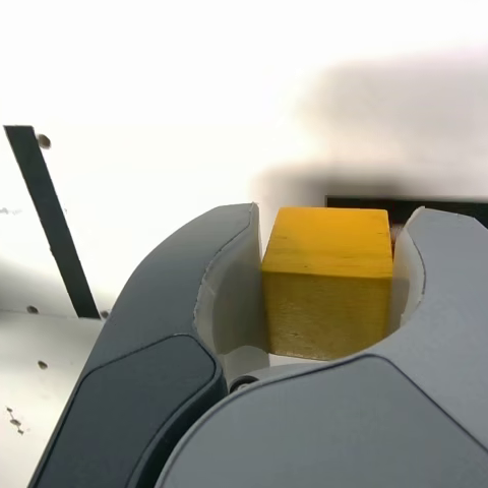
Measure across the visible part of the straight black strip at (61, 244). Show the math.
True span: about 14.7 cm
Edge pixels: (17, 126), (89, 317)
Apparent span = sqrt((89 - 17)^2 + (317 - 126)^2) = 204 px
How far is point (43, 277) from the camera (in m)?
0.295
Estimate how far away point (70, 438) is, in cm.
6.1
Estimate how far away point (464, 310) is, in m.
0.069
